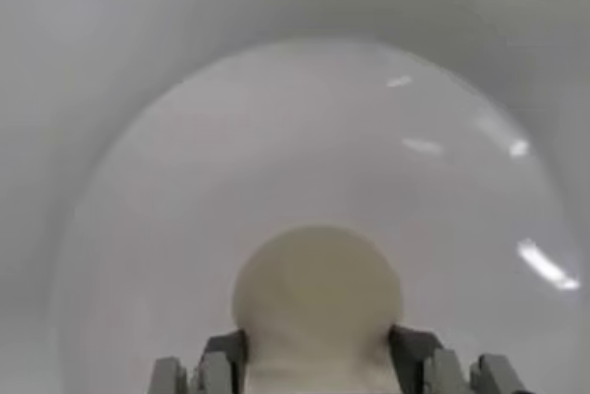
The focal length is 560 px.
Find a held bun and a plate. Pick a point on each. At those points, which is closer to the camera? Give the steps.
Held bun: pixel (317, 301), depth ~ 22.7 cm
Plate: pixel (156, 216), depth ~ 31.2 cm
Depths: 22.7 < 31.2
Closer: held bun
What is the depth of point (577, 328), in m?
0.364
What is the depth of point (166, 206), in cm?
31.3
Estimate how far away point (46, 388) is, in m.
0.310
